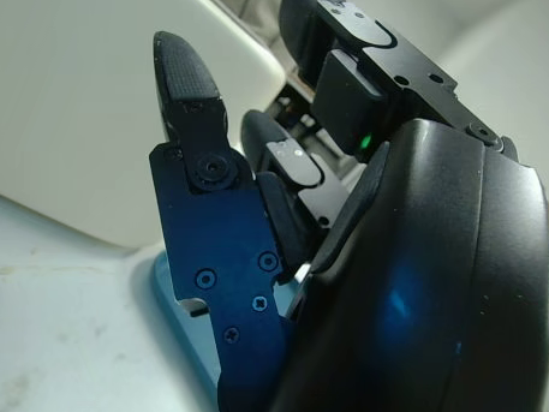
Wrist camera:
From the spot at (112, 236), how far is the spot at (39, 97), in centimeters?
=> In the real scene, the spot at (112, 236) and the spot at (39, 97) are separated by 9.9 centimeters, point to point.
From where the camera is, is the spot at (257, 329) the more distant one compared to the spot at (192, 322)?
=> No
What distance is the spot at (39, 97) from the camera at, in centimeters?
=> From where the picture was taken, the spot at (39, 97) is about 21.0 centimeters away.
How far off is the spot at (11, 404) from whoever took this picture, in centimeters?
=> From the lens, the spot at (11, 404) is about 16.4 centimeters away.
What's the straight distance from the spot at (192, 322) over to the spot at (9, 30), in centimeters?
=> As the crow flies, the spot at (192, 322) to the spot at (9, 30) is 19.6 centimeters.
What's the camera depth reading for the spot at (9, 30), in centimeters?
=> The camera sees the spot at (9, 30) at a depth of 19.0 centimeters.
